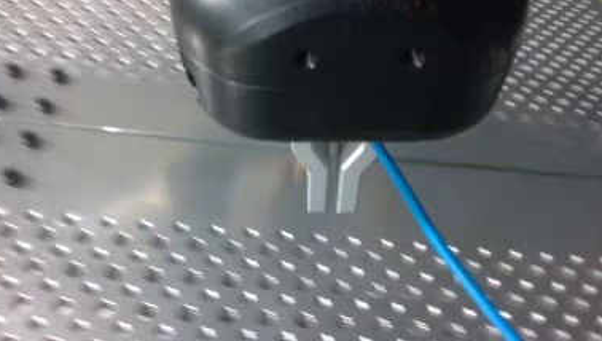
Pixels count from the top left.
(1) What is the distance between the camera and point (89,188)?
Solution: approximately 28.4 cm
(2) What's the distance from my viewpoint to point (152,278)?
Solution: approximately 25.4 cm
(3) Camera distance of point (328,239)?
Solution: approximately 28.5 cm
(4) How far into the scene is point (328,321), counting from the camera?
Solution: approximately 25.2 cm
(5) Please tell me the depth of point (168,301) as seen from the camera.
Solution: approximately 24.7 cm
